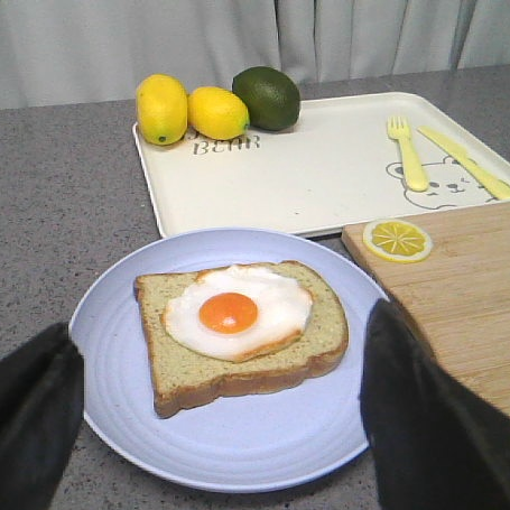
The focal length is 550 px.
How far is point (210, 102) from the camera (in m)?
0.607
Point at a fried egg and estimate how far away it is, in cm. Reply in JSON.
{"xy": [241, 313], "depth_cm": 37.0}
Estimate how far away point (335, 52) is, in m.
0.772
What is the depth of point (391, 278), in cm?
43.0
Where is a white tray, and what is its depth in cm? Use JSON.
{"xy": [308, 179], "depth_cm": 57.3}
